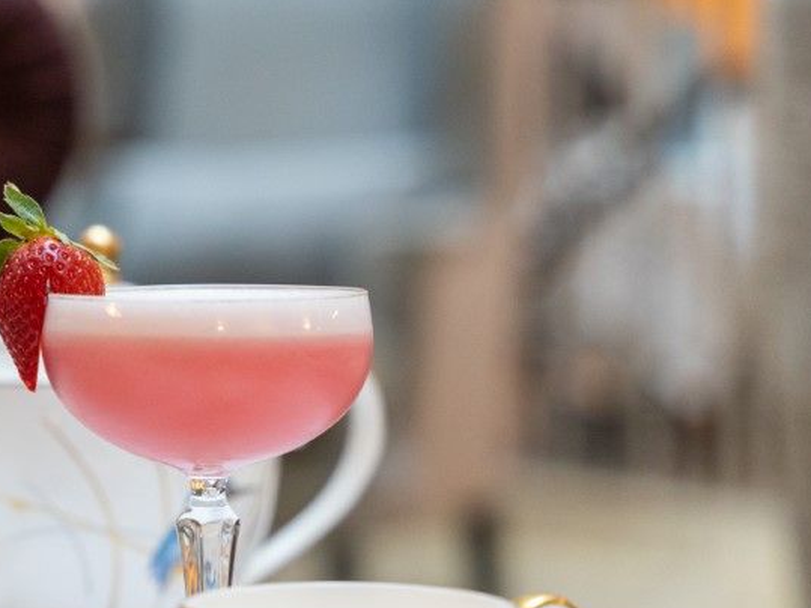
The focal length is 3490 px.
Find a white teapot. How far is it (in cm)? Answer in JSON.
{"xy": [51, 515], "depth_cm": 121.5}
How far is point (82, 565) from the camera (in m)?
1.211
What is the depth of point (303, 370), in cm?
103.3
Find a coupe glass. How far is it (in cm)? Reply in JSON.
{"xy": [208, 384], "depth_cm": 102.9}
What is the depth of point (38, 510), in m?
1.215
